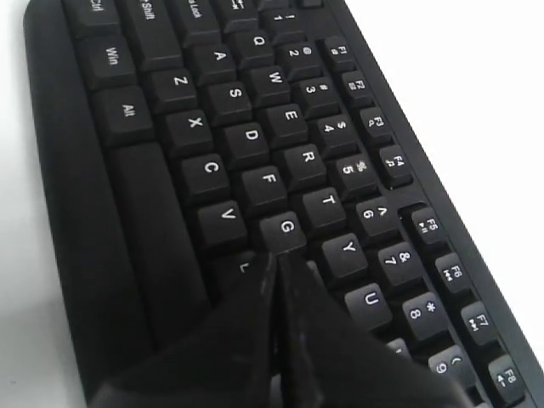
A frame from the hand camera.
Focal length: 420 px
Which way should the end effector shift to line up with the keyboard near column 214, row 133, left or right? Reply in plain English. Confirmed: left.
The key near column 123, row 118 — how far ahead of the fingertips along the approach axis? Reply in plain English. Looks like 4.6 centimetres.
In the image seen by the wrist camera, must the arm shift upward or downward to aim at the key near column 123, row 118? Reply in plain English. It's up.
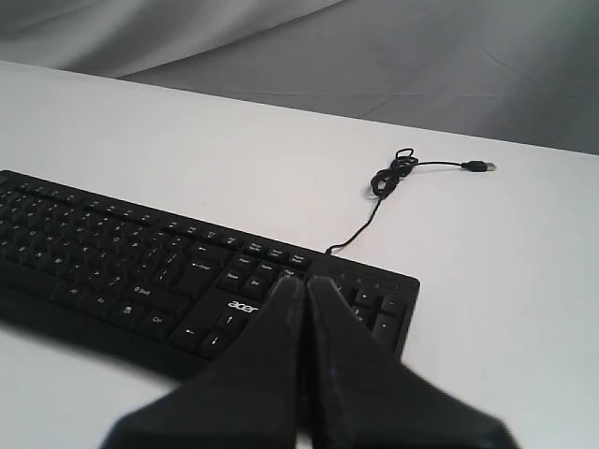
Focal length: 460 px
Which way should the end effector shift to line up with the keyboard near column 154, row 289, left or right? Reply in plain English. Confirmed: left.
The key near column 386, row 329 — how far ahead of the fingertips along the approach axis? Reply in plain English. Looks like 16.1 centimetres.
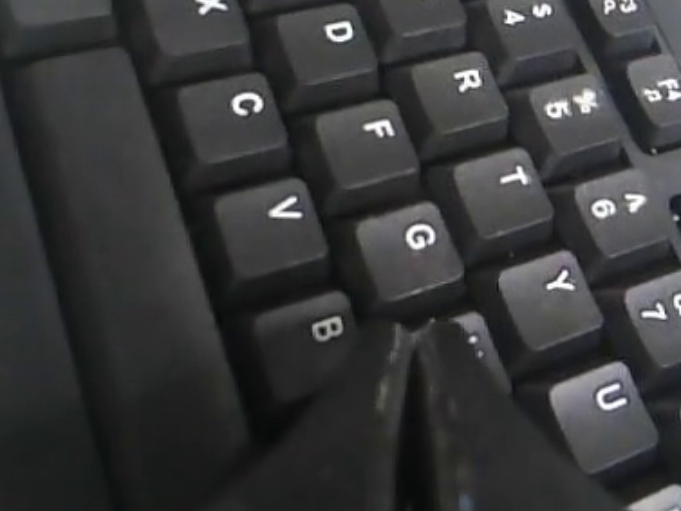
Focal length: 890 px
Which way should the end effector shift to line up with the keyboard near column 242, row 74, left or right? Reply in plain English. Confirmed: left.
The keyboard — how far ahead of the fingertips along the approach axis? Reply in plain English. Looks like 4.0 centimetres.
